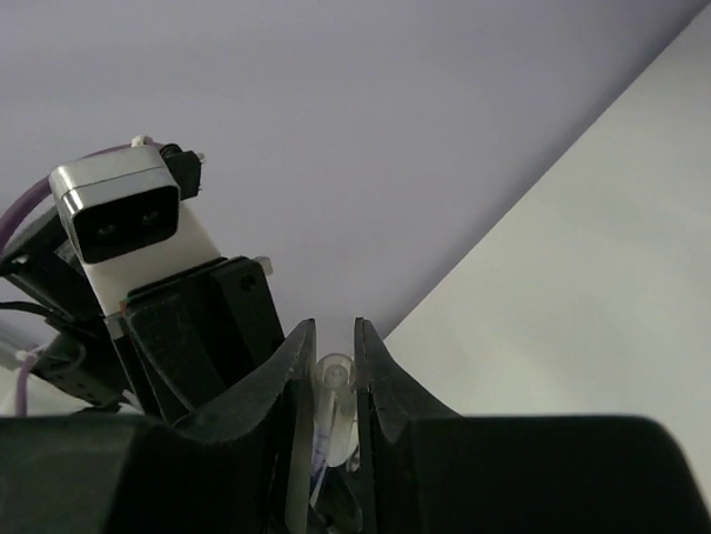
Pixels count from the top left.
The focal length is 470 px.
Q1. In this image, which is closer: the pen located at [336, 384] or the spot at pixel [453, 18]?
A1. The pen located at [336, 384] is nearer.

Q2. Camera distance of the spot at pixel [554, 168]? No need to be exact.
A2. Depth: 0.64 metres.

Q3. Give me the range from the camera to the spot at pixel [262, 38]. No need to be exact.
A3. Close to 0.57 metres.

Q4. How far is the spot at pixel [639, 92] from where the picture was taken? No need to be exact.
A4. 0.60 metres, roughly.

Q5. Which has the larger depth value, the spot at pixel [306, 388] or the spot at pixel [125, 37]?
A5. The spot at pixel [125, 37], it's more distant.

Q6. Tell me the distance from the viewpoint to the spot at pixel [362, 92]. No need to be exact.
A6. Somewhere near 0.61 metres.

